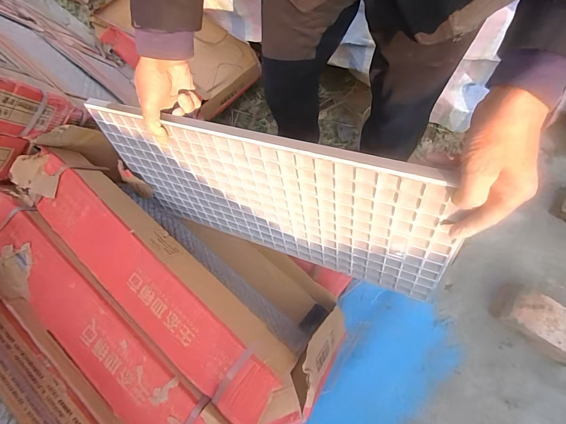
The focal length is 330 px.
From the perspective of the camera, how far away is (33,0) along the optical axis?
4.475ft

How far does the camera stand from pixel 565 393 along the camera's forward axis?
999 millimetres

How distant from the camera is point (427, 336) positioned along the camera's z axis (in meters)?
1.048

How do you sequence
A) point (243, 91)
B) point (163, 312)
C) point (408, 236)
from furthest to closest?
point (243, 91), point (163, 312), point (408, 236)

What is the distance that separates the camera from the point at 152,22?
0.388m

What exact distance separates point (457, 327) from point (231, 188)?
2.956ft

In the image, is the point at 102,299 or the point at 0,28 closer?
the point at 102,299

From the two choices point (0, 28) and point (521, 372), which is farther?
point (521, 372)

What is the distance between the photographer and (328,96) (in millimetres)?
1302

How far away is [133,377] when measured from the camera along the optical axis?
48.0 centimetres

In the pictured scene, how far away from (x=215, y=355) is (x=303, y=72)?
2.219ft

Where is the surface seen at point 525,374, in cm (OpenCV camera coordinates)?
(70.8, 46.9, 101.4)

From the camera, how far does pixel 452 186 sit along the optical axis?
0.342 metres

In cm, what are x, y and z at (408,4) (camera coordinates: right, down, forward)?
(17.5, -29.1, 44.4)

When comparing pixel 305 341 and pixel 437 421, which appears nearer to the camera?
pixel 305 341

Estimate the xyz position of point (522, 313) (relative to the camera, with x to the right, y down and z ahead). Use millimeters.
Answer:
(676, 281, 966)

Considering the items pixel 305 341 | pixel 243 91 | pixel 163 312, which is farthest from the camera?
pixel 243 91

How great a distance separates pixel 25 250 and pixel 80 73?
0.580 m

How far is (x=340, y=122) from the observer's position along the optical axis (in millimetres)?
1254

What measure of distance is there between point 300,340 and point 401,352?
1.549 feet

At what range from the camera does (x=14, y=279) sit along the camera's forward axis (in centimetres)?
54.6

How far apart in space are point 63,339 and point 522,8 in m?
0.709

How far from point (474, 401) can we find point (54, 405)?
1.049 metres
